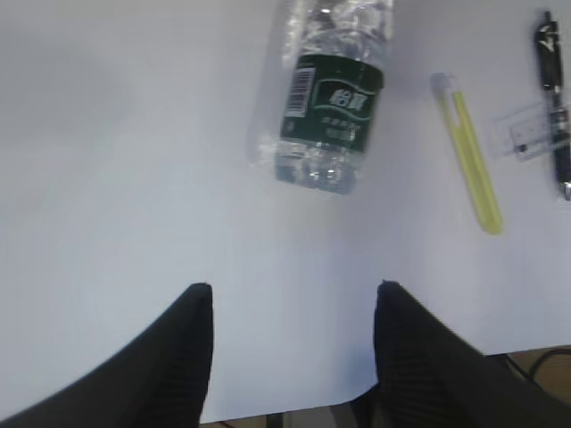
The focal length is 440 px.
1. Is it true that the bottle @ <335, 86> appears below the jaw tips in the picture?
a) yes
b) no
b)
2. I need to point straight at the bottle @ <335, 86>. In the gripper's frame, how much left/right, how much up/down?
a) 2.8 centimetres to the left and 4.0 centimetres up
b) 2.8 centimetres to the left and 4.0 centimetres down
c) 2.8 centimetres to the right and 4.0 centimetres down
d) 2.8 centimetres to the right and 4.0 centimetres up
d)
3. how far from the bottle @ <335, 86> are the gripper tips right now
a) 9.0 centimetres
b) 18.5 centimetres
b)
